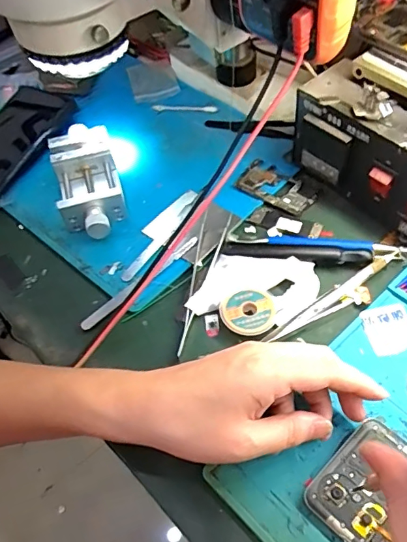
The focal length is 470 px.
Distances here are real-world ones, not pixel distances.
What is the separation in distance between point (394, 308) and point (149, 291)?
0.202 m

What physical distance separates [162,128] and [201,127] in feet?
0.134

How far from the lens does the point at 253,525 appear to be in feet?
0.907

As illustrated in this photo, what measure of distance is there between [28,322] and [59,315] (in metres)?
0.025

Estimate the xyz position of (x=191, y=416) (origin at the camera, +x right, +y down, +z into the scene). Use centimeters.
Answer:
(-0.7, 8.3, 26.0)

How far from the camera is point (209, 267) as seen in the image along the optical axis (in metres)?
0.410

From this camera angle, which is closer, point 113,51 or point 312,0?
point 312,0

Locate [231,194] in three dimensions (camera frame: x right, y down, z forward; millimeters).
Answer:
(28, -71, 459)

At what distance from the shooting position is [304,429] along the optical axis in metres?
0.278

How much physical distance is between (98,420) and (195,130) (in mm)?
343

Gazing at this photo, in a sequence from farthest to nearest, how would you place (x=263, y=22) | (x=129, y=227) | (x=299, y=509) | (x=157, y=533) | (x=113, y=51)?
(x=157, y=533)
(x=129, y=227)
(x=113, y=51)
(x=263, y=22)
(x=299, y=509)

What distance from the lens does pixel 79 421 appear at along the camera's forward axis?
28.1cm

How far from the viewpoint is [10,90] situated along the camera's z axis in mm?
566

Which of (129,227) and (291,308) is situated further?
(129,227)

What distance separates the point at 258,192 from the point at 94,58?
0.175 metres

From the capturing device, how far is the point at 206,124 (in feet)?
1.714

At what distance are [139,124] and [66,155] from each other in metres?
0.108

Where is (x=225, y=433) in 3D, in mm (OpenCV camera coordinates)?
(13, 93, 259)

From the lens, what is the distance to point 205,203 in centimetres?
35.8

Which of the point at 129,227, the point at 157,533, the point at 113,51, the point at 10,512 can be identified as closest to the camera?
the point at 113,51

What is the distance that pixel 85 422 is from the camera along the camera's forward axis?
0.280m

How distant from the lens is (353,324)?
35.9 centimetres

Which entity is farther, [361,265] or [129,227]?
[129,227]
